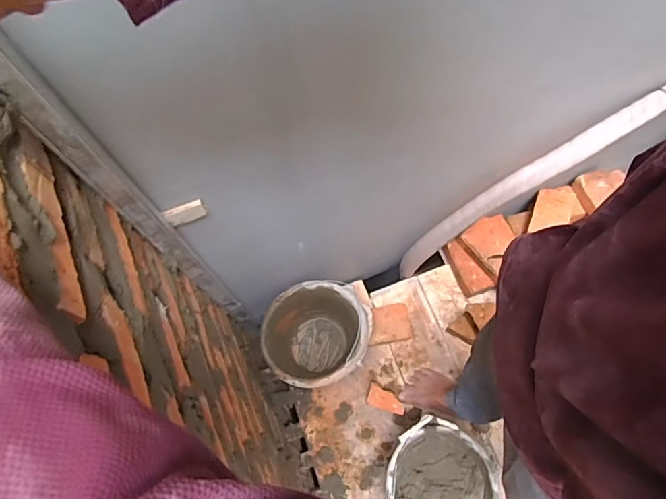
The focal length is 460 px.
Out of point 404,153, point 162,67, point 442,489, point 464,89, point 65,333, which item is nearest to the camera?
point 65,333

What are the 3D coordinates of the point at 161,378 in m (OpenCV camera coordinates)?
(-0.180, 0.136, 0.485)

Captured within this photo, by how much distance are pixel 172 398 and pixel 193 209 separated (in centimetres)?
29.0

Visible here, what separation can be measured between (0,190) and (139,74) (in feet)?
0.588

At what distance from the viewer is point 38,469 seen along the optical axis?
0.134m

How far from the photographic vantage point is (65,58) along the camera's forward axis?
39.5 cm

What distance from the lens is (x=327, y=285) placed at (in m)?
1.145

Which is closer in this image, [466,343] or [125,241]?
[125,241]

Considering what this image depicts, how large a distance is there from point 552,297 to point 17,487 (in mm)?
347

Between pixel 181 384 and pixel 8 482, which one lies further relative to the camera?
pixel 181 384

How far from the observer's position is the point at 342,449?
119.8 cm

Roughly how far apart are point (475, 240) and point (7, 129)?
1.141m

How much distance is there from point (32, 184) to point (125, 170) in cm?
16.5

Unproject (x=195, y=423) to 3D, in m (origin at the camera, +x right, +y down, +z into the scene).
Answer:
(-0.158, 0.201, 0.533)

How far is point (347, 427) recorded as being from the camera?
47.76 inches

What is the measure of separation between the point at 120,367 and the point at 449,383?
1.008 meters

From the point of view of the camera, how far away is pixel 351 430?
3.971 feet

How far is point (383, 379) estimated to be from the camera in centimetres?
125.0

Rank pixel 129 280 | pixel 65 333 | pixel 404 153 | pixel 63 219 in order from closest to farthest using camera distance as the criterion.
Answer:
pixel 65 333, pixel 63 219, pixel 129 280, pixel 404 153

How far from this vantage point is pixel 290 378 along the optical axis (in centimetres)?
107.1

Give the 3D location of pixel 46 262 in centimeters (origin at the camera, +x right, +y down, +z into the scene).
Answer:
(-21.4, 1.0, 34.5)

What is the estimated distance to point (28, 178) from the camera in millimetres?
379

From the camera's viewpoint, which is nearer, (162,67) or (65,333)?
(65,333)
